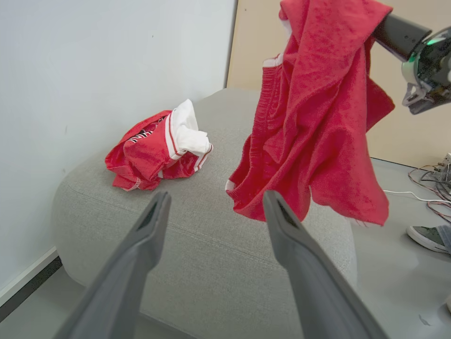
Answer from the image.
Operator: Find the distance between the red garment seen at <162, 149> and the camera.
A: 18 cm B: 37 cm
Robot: B
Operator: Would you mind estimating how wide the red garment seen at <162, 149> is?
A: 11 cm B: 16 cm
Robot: B
